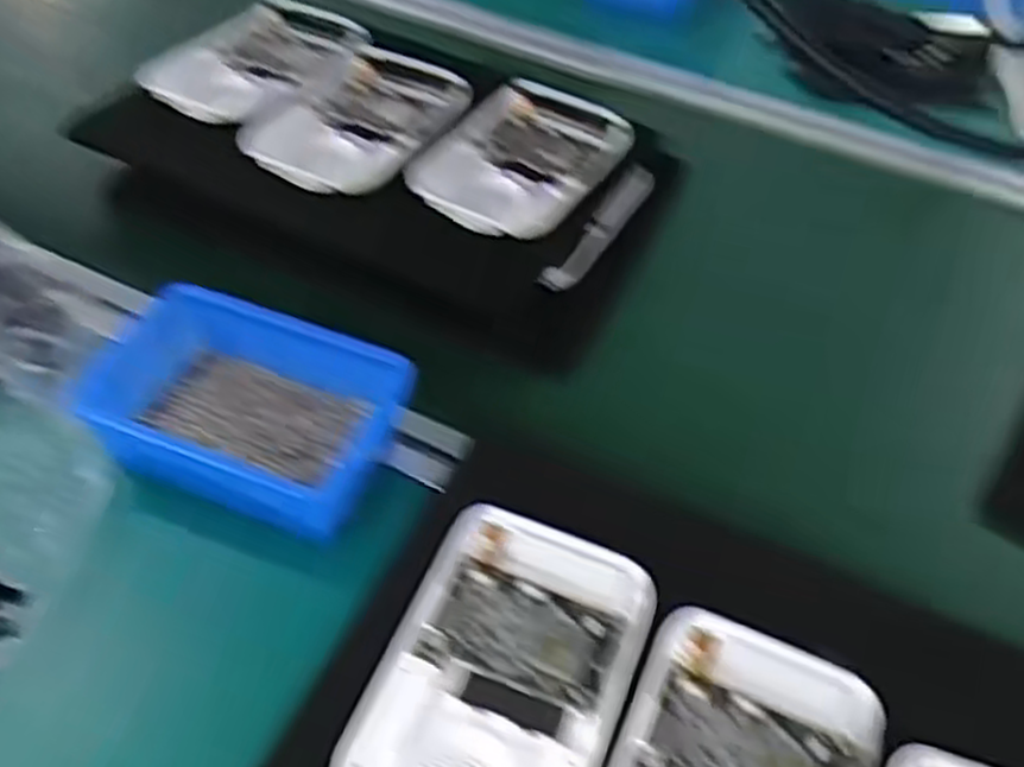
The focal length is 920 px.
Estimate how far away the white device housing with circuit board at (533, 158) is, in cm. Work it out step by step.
Edges: (585, 99), (461, 226)
True size ≈ 11.9 cm
Size in the image = √((585 − 461)² + (226 − 99)²) = 177 px
Depth = focal length × true size / size in the image = 920 × 11.9 / 177 = 61.9 cm
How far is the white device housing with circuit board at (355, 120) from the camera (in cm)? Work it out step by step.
Edges: (279, 178), (444, 69)
True size ≈ 13.5 cm
Size in the image = √((444 − 279)² + (178 − 69)²) = 198 px
Depth = focal length × true size / size in the image = 920 × 13.5 / 198 = 62.7 cm
